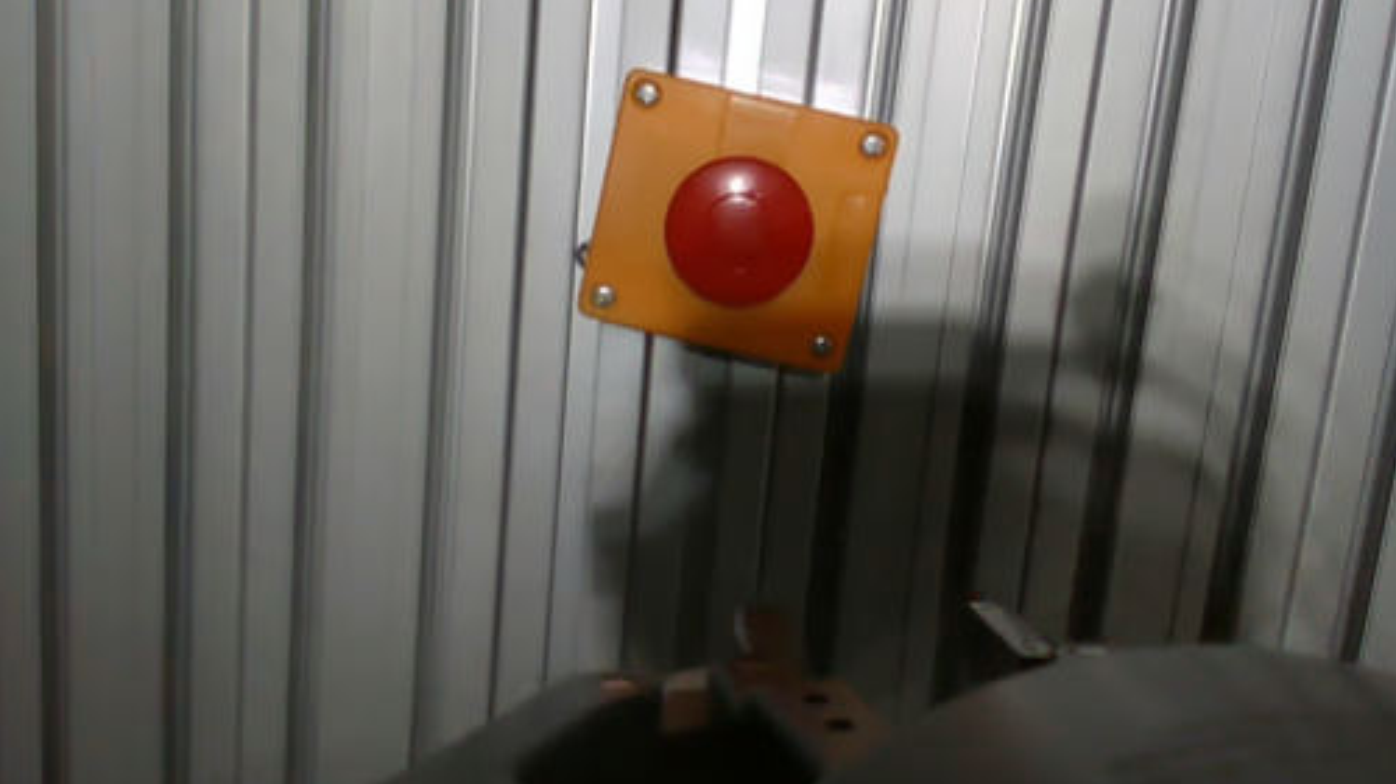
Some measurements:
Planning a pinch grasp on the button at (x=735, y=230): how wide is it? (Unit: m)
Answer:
Approx. 0.039 meters
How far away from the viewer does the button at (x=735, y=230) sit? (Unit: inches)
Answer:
Approx. 13.1 inches
